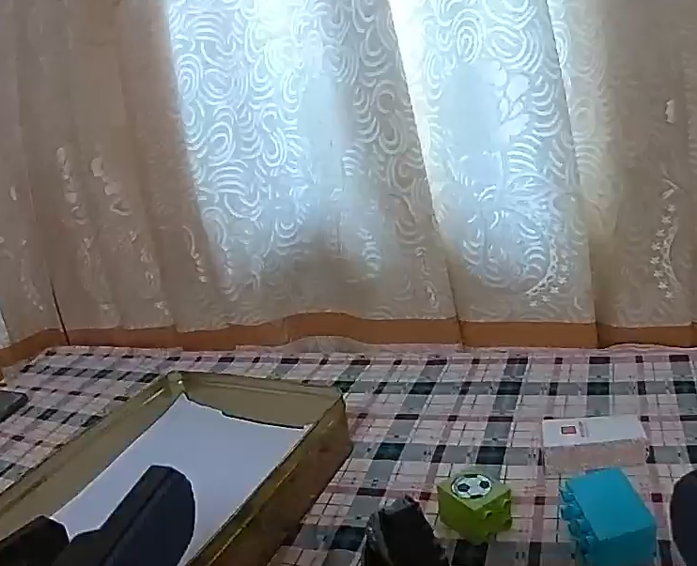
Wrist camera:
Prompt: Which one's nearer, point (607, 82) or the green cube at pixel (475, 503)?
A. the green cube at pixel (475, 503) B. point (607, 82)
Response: A

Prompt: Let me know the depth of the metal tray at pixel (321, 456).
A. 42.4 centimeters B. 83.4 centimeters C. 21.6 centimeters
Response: A

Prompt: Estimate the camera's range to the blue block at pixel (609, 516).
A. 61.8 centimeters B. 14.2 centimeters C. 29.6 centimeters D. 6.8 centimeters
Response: C

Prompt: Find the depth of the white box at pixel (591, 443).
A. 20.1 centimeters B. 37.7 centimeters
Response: B

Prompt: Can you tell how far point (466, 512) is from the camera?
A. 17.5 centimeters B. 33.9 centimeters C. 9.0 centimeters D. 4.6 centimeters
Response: B

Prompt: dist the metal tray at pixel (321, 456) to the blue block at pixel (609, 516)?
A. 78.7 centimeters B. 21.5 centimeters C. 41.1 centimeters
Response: B

